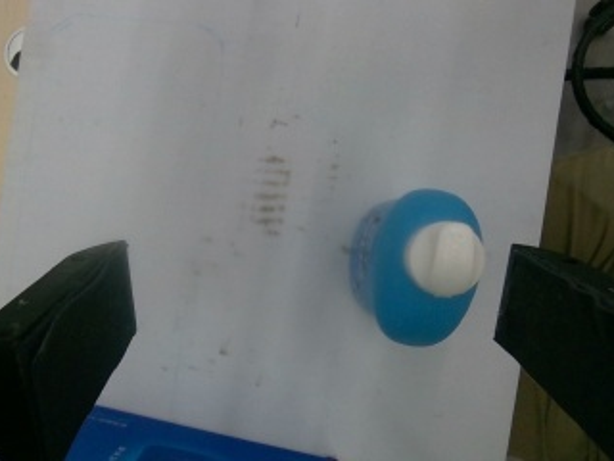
width of the white cap @ <444, 254> less than 7 cm? Reply YES or NO.
YES
Without touching the camera, which way should the blue bottle be moved sideways so that it's centred horizontally in the frame?
left
